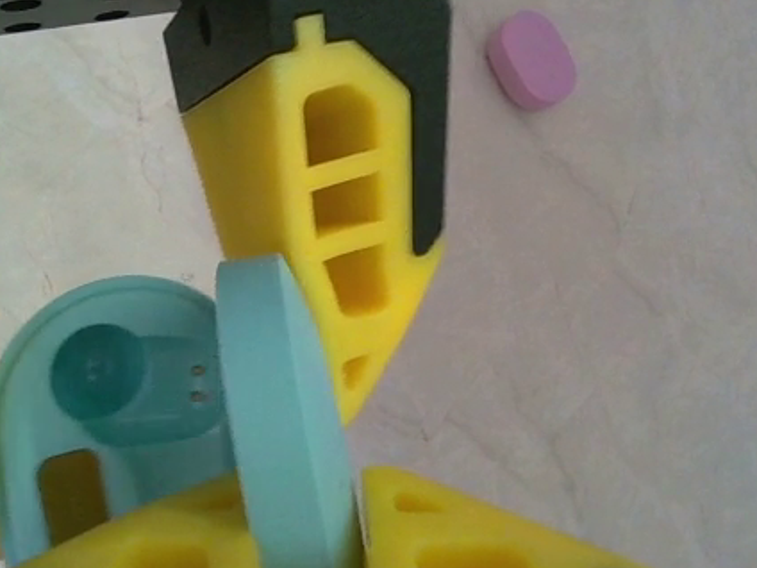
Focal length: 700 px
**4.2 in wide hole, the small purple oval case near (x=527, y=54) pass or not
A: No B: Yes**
B

